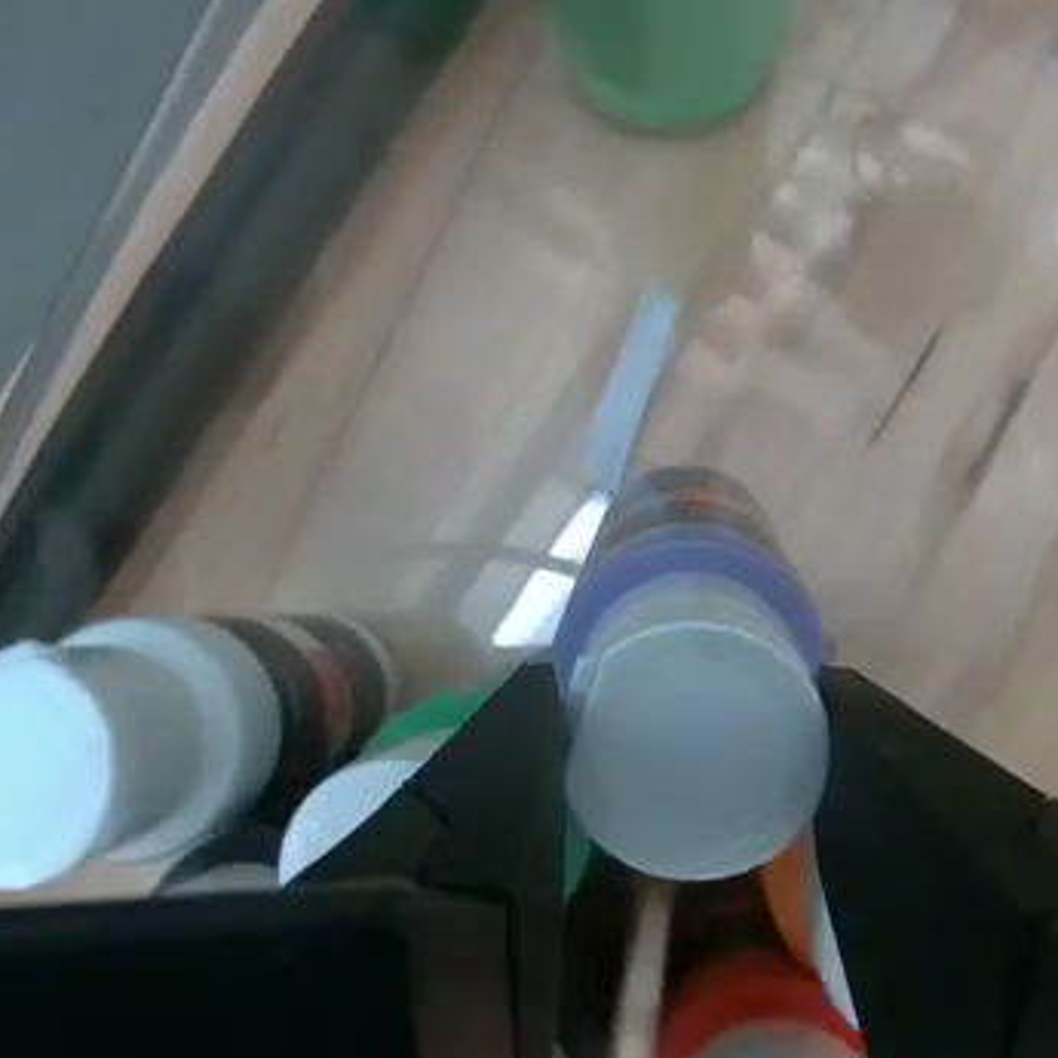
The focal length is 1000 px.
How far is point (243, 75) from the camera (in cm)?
20.6
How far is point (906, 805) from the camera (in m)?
0.076
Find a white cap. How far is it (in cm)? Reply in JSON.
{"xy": [697, 768], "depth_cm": 9.1}
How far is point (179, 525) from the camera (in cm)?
21.7
